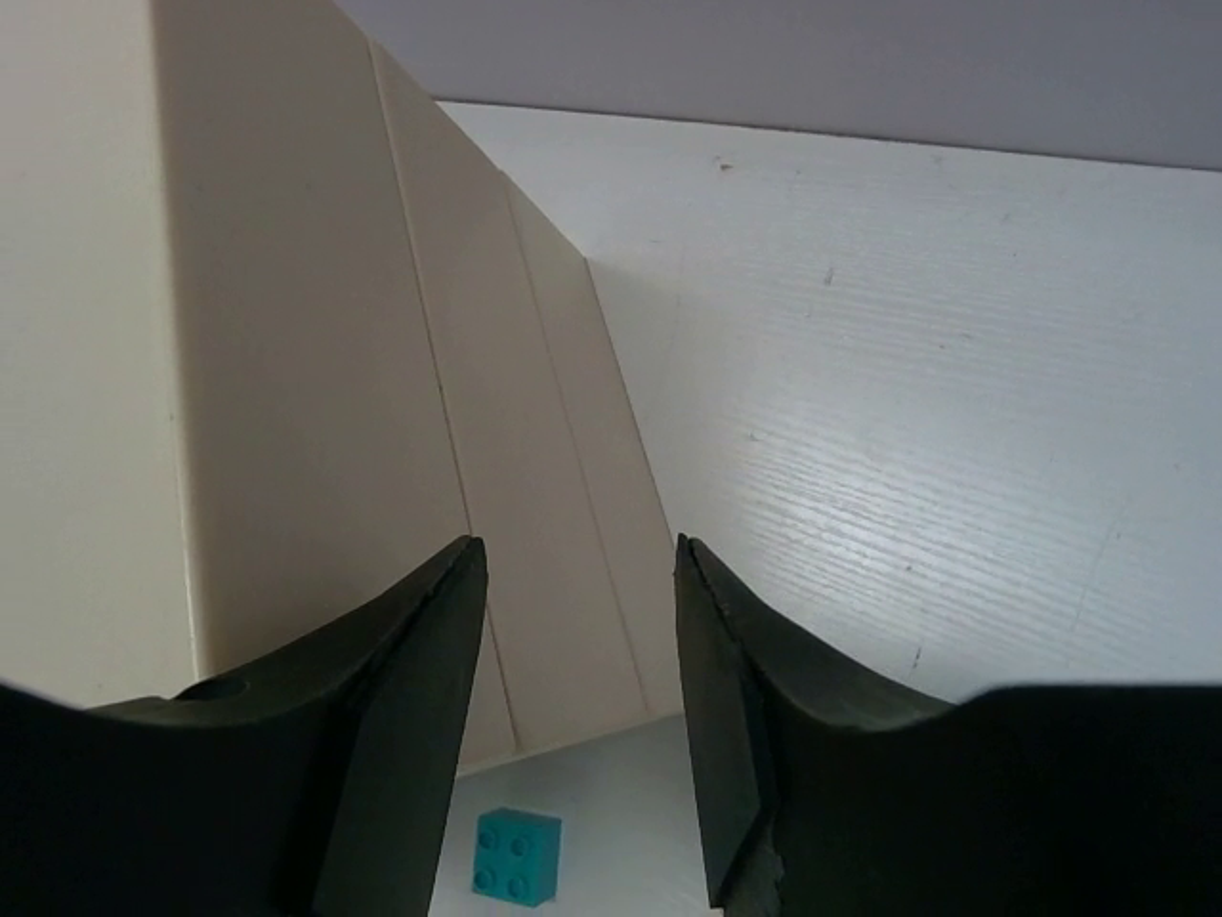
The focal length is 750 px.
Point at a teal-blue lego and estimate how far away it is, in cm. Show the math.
Position in the image: (516, 841)
Edges: (476, 854), (558, 861)
Size in the image = √((558 - 476)² + (861 - 854)²) = 82 px
Actual size ≈ 3.6 cm
Depth = focal length × actual size / size in the image = 750 × 3.6 / 82 = 32.9 cm
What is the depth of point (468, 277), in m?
0.231
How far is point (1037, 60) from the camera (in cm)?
25.9
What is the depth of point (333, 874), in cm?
7.1
